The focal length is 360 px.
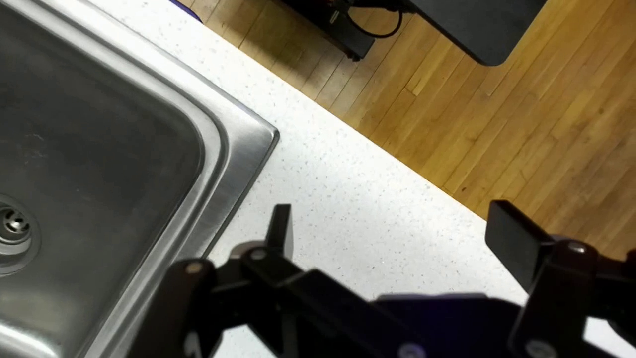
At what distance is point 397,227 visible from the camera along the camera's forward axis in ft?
1.357

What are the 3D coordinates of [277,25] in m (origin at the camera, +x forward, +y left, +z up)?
(1.196, 0.142, 0.508)

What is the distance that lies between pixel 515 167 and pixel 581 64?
1.473 feet

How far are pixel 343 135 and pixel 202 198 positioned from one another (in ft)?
0.513

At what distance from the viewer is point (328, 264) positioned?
0.410 m

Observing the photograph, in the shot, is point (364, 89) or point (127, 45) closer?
point (127, 45)

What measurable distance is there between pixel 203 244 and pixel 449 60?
3.952 feet

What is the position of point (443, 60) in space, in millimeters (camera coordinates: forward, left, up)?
(1305, -441, 428)

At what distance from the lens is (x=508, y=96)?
1.372m

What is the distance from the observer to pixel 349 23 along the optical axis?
1141mm

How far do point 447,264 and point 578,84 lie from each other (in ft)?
4.461

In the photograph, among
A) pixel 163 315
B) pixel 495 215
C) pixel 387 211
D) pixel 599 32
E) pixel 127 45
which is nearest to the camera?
pixel 163 315

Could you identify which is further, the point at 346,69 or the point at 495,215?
the point at 346,69

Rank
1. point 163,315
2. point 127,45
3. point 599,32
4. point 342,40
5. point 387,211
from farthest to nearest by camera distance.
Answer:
1. point 599,32
2. point 342,40
3. point 387,211
4. point 127,45
5. point 163,315

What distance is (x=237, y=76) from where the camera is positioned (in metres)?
0.343

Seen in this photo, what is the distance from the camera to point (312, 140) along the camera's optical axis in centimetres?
37.2

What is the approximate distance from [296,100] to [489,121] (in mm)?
1230

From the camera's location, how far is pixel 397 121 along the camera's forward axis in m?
1.335

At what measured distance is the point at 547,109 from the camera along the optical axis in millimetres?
1408

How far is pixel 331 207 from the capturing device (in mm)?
394

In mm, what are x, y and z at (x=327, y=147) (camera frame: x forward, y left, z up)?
(377, -7, 33)

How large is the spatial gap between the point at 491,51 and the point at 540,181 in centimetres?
121.6

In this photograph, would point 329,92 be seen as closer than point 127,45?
No
